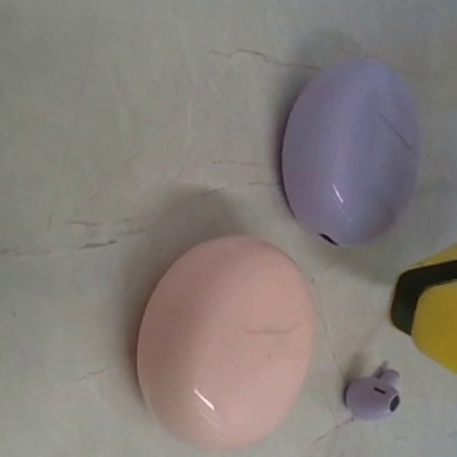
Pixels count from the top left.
[request] Real size question: the lilac earbud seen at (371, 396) or the lilac charging case seen at (349, 147), which is bigger?
[reply] the lilac charging case
[request] If the lilac charging case seen at (349, 147) stays put, which way does the pale pink charging case seen at (227, 325) go to reach it, right or left?
[reply] right
[request] If the pale pink charging case seen at (227, 325) were picked up and set down at the lilac earbud, which way would it have moved across the image: left or right?
[reply] right
[request] The lilac earbud is the goal: which vertical direction on screen gets the pale pink charging case seen at (227, 325) there?
[reply] down
[request] In the image, should the lilac charging case seen at (349, 147) move up or down to reach the lilac earbud?
[reply] down
[request] Taking the lilac earbud as the reference, is the pale pink charging case seen at (227, 325) closer or farther from the camera's point of view?
[reply] closer
